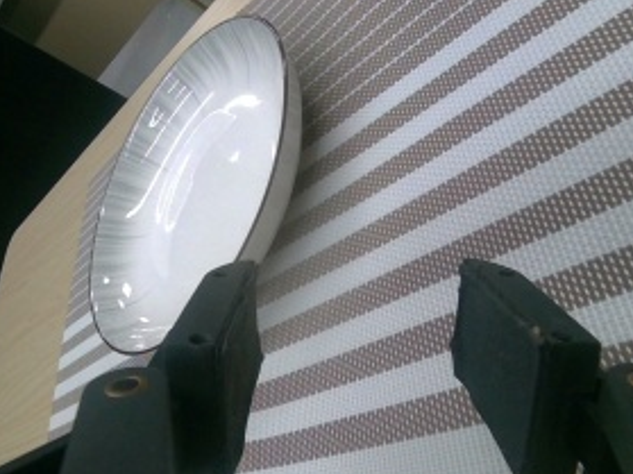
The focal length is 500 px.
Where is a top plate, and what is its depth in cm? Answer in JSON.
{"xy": [205, 171], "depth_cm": 29.0}
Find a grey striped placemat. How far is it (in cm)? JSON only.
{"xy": [547, 128], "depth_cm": 15.2}
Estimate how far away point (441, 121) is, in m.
0.18
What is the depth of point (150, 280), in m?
0.28
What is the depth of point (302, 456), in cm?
18.5
